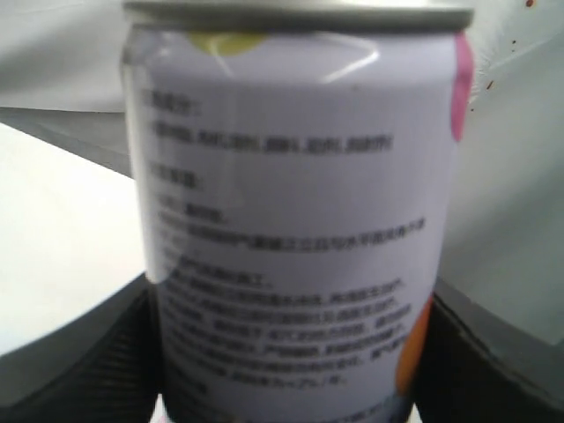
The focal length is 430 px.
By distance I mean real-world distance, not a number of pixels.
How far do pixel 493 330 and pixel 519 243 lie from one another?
1.00 m

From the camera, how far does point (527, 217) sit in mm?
919

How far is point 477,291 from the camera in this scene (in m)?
1.03

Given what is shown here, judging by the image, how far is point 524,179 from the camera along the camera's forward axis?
881mm

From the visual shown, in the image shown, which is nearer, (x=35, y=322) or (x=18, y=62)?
(x=35, y=322)

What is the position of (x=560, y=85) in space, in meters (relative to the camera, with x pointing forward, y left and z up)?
(0.785, -0.499, 0.195)

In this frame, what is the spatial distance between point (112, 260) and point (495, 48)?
2.258 ft

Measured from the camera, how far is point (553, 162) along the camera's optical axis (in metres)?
0.85

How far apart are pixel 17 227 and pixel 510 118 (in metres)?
0.83

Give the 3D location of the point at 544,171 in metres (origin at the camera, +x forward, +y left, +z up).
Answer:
(0.865, -0.519, 0.046)

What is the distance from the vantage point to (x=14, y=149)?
26.15 inches

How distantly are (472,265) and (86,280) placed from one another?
32.78 inches

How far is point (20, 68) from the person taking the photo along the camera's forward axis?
36.42 inches

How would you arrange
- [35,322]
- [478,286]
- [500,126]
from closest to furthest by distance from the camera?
[35,322] < [500,126] < [478,286]

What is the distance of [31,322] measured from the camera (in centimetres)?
44.0

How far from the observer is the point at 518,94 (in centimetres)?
80.6

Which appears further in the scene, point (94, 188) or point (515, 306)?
point (515, 306)

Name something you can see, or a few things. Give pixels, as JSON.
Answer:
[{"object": "can", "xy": [295, 212]}]
